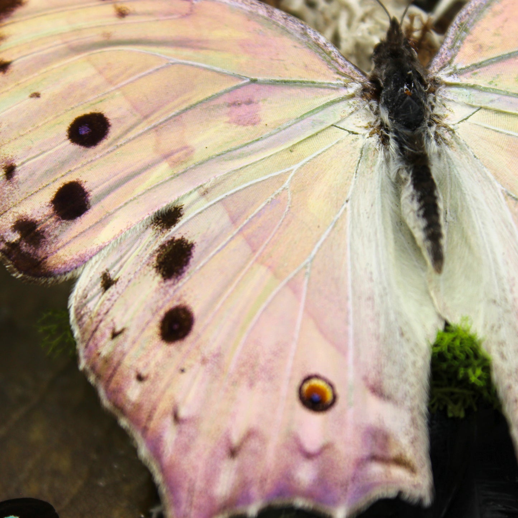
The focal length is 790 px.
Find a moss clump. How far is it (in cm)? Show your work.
Location: (459, 372)
Opposite edges: (454, 324), (463, 416)
Apparent size = √((463 − 454)² + (416 − 324)²) = 92 px
Real size ≈ 1.1 cm
Distance from the camera = focal length × real size ÷ apparent size = 790 × 1.1 ÷ 92 = 9.4 cm
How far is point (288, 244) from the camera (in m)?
0.09
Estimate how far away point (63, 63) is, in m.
0.09
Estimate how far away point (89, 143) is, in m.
0.09
